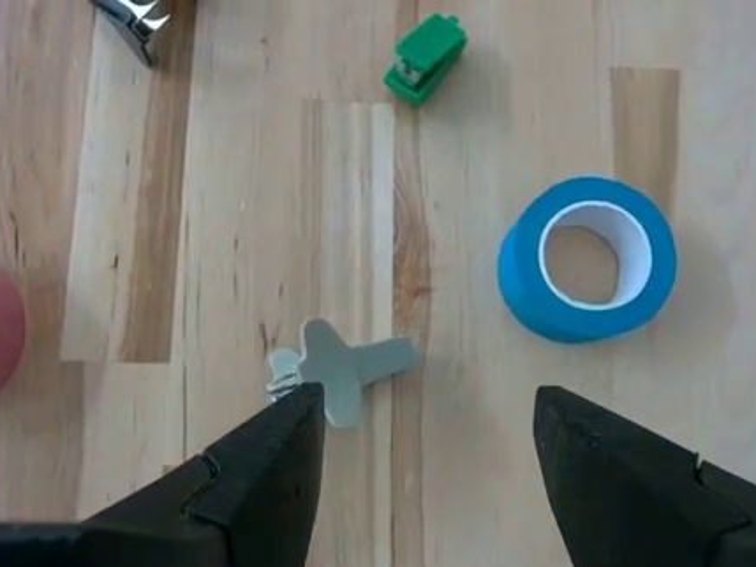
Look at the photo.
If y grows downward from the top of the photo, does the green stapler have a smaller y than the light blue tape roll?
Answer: Yes.
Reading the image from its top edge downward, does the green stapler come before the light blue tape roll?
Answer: Yes.
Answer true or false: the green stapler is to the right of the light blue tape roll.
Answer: False.
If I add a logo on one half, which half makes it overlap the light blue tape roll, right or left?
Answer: Right.
